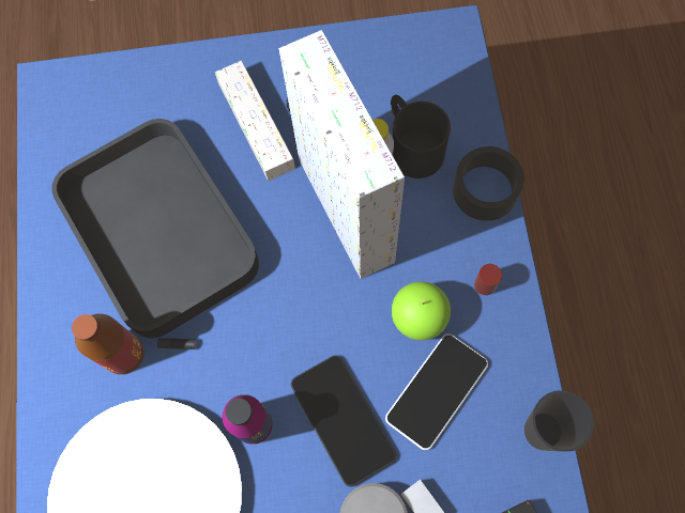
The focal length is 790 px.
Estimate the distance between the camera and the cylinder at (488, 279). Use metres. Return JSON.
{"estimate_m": 1.055}

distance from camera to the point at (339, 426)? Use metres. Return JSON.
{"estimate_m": 1.038}

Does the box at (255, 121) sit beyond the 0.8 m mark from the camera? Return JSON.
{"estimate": true}

